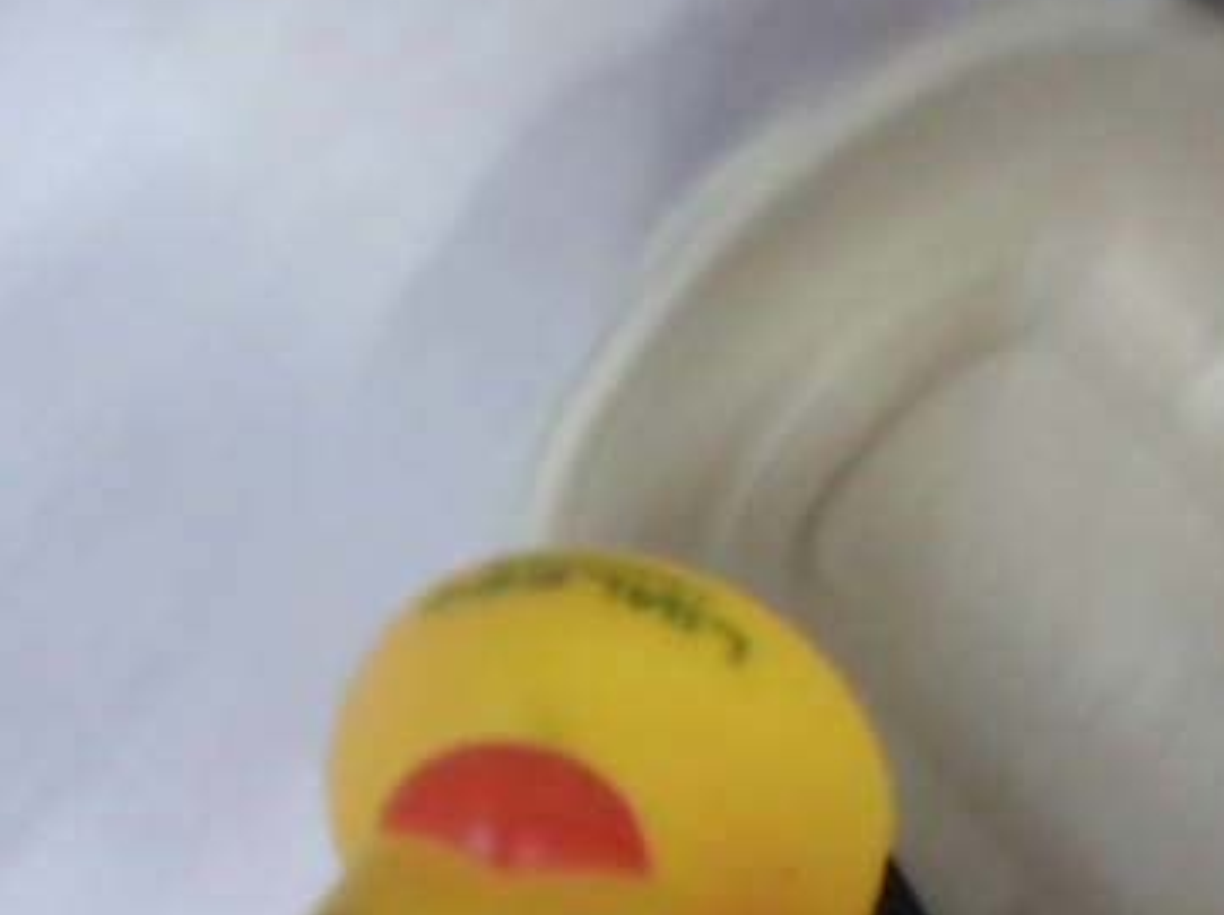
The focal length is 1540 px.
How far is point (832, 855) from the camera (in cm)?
8.1
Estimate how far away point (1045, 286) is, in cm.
21.1
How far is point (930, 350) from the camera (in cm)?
20.8
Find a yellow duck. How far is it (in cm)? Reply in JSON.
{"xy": [612, 804], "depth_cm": 7.4}
